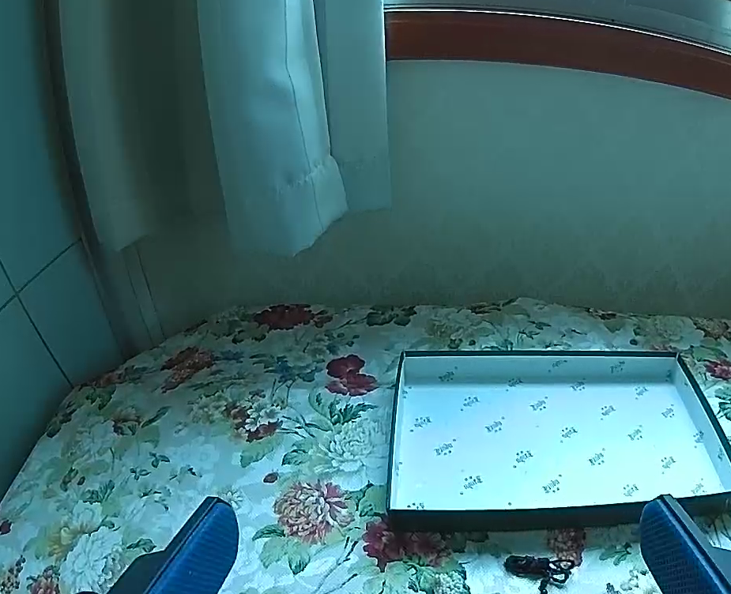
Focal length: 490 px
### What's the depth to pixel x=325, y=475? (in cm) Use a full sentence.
The distance between the lens and pixel x=325, y=475 is 43.5cm.

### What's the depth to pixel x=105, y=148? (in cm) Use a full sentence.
The distance between the lens and pixel x=105, y=148 is 56.0cm.

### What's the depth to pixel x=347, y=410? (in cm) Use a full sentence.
The distance between the lens and pixel x=347, y=410 is 51.1cm.

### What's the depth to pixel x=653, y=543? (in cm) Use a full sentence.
The distance between the lens and pixel x=653, y=543 is 9.2cm.

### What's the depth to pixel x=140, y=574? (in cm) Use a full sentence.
The distance between the lens and pixel x=140, y=574 is 8.1cm.

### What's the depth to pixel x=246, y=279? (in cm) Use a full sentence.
The distance between the lens and pixel x=246, y=279 is 79.1cm.

